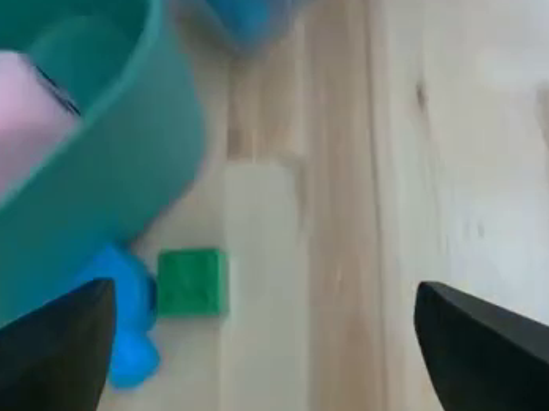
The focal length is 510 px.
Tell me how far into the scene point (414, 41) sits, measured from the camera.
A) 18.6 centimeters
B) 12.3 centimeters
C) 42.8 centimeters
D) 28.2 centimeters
D
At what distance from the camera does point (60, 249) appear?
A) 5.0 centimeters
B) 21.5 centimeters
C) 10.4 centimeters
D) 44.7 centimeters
B
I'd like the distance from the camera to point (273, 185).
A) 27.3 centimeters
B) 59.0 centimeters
A
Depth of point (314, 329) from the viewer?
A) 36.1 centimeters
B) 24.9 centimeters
B
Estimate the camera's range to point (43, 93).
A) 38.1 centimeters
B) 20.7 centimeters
B
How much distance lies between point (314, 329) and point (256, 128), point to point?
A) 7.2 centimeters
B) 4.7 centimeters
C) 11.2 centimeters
C
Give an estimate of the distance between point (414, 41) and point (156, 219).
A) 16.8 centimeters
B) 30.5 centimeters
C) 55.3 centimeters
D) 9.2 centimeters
A
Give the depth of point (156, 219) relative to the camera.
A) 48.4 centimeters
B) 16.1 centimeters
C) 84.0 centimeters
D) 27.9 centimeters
D
